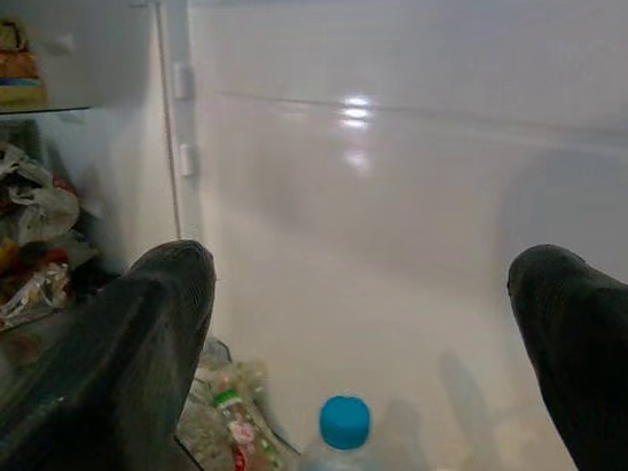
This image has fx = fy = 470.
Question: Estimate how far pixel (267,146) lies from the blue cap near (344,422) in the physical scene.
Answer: 26 centimetres

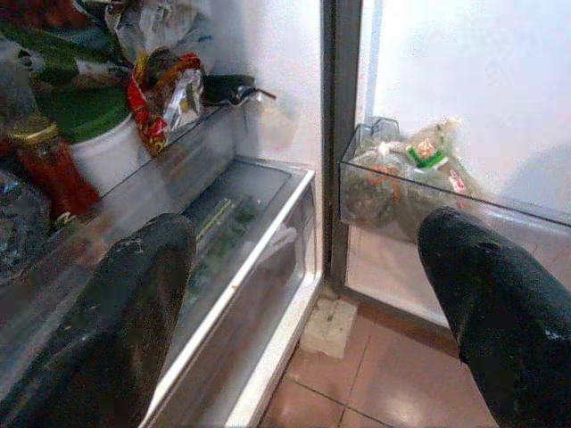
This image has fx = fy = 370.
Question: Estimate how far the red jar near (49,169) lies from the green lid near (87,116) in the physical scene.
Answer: 7 centimetres

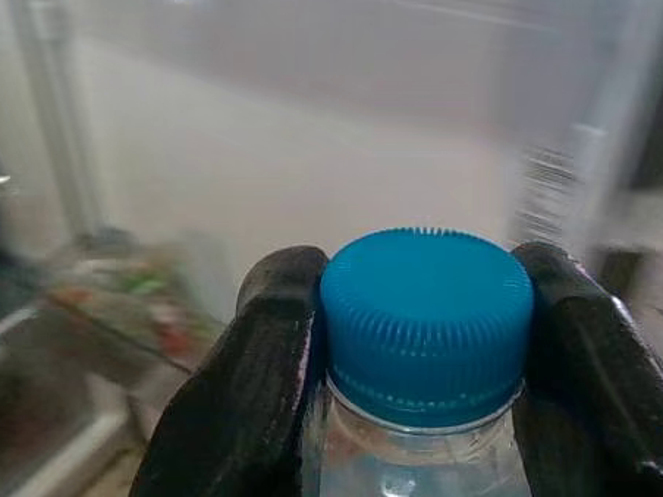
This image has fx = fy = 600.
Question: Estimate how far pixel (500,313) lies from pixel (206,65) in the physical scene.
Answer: 44 centimetres

